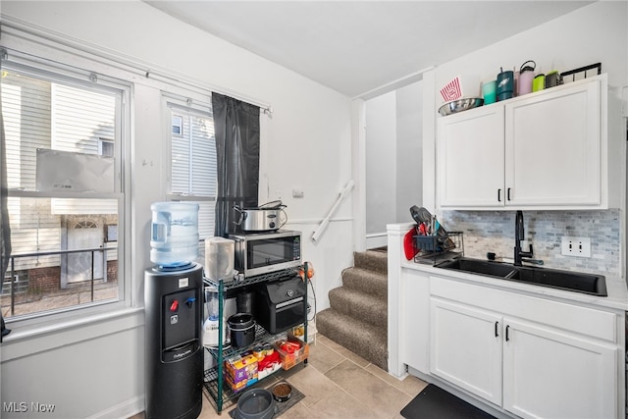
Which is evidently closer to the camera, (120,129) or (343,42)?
(120,129)

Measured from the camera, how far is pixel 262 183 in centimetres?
229

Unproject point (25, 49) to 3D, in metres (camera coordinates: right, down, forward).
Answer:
(-1.49, -0.82, 1.31)

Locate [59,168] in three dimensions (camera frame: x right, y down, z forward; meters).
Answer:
(-1.45, -0.23, 1.45)

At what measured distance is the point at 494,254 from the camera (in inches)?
79.0

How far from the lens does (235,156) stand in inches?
80.1

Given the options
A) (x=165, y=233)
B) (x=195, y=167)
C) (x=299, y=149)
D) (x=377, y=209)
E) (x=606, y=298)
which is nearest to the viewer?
(x=606, y=298)

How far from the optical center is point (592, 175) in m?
1.43

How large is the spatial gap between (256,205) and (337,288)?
1425 millimetres

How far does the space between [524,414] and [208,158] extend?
8.78 feet

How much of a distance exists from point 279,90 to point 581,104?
2.18 m

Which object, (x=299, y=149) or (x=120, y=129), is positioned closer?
(x=120, y=129)

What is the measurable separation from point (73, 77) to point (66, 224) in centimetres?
87

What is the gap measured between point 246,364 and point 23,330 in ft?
4.00

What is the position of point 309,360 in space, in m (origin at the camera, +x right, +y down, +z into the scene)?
(-0.04, 1.31, 2.20)

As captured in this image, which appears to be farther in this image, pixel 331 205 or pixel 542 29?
pixel 331 205

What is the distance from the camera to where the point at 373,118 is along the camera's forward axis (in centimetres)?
369

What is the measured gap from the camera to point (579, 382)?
1290 millimetres

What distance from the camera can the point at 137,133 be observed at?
1651mm

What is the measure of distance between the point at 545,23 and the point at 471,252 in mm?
1792

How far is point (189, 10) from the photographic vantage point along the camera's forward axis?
5.66 feet

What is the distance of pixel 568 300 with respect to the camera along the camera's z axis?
1323 mm

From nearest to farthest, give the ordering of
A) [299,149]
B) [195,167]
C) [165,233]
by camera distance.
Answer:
1. [165,233]
2. [195,167]
3. [299,149]
